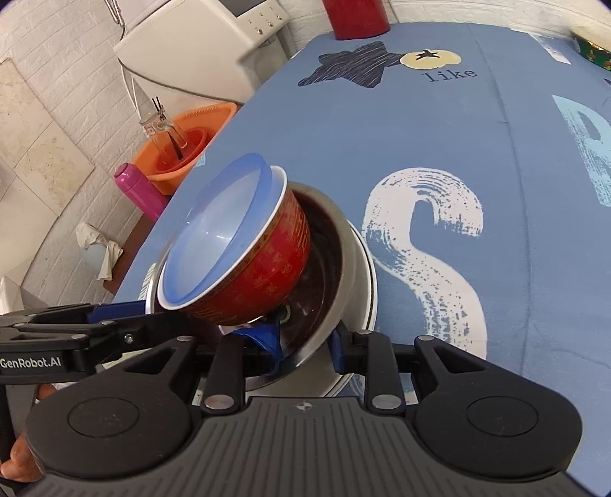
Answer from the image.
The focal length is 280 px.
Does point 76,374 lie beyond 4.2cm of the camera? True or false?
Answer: True.
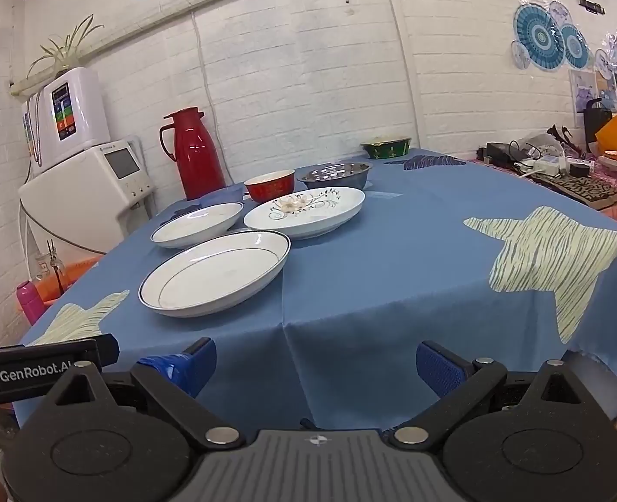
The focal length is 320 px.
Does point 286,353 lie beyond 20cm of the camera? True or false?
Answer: True.
